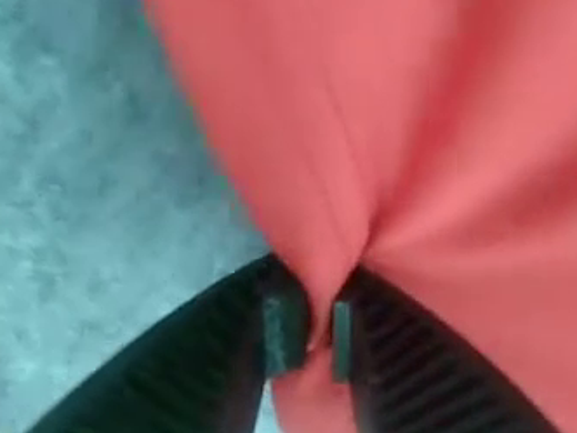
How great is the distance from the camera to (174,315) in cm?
11.3

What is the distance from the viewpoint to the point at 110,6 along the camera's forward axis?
0.339 ft

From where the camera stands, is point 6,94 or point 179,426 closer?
point 179,426

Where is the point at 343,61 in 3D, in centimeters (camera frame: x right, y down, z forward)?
(0.7, -2.0, 10.0)

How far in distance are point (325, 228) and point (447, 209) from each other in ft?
0.06

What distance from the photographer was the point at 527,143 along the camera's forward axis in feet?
0.34

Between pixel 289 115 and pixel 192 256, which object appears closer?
pixel 289 115

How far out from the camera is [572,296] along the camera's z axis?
116 mm

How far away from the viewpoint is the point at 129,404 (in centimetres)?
9.7

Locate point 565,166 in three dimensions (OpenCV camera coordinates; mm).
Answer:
(38, -7, 103)

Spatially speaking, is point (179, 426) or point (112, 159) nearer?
point (179, 426)

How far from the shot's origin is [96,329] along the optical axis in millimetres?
142

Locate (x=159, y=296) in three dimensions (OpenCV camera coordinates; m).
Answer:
(-0.021, 0.013, 0.135)

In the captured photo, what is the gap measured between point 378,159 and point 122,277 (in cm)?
5.0

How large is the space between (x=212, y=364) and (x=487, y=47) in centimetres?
5.4

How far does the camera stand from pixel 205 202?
121 millimetres

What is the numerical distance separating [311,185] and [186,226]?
24 mm

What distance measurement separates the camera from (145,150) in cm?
11.7

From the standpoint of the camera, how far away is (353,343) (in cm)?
11.5

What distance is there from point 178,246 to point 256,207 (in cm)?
1.9

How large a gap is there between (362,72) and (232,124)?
0.063 ft
